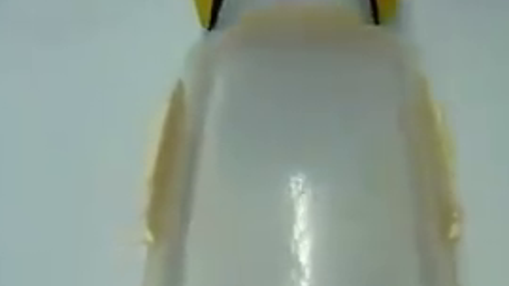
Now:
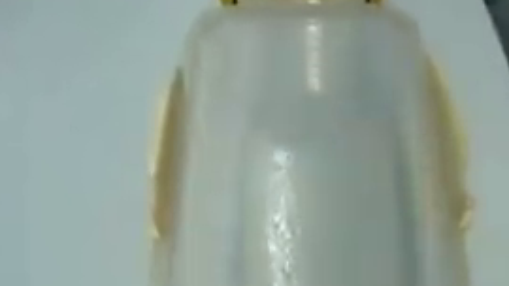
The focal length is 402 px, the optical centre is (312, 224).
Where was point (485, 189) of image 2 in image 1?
out of view
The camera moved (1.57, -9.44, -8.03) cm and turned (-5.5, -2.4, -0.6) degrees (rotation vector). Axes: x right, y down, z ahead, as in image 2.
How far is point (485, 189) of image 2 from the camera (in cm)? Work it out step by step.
In image 1: out of view, so can't triangulate
Estimated depth ≈ 25.9 cm
